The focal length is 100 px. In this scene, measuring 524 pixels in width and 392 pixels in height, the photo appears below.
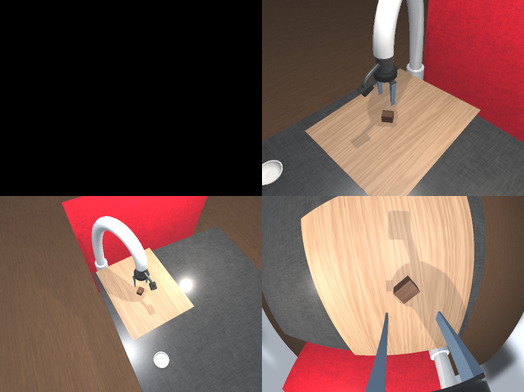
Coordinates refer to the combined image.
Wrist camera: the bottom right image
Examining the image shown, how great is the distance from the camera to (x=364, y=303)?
0.850 ft

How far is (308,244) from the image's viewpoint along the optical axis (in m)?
0.182

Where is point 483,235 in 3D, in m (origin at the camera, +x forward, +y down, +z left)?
(0.167, -0.160, -0.246)

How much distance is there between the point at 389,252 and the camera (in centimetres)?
20.3

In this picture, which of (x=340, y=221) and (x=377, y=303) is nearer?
(x=340, y=221)

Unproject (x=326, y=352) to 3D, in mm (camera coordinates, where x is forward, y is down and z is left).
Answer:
(562, 437, 494)

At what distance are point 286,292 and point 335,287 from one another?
27.4 centimetres

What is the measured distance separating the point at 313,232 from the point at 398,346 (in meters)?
0.453

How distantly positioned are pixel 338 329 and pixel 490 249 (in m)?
1.622

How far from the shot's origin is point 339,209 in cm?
15.2

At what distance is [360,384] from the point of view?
0.384m

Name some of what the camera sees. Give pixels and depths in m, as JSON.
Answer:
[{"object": "block", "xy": [406, 290], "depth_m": 0.204}]

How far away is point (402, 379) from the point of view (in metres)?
0.415

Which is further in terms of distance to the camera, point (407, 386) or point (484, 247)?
point (407, 386)

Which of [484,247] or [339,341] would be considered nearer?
[484,247]

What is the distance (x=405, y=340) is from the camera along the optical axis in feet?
1.070

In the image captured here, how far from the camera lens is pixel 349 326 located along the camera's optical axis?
0.299 m

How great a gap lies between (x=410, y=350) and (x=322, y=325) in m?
0.356
